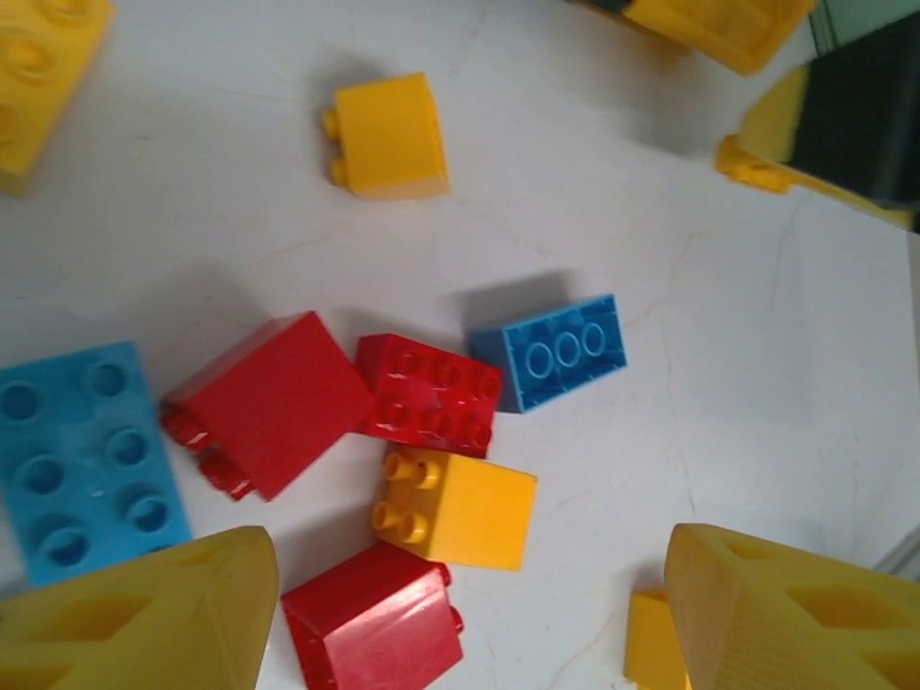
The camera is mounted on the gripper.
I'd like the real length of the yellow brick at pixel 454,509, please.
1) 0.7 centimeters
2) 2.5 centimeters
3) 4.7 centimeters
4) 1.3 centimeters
3) 4.7 centimeters
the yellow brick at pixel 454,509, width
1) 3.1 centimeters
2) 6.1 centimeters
1) 3.1 centimeters
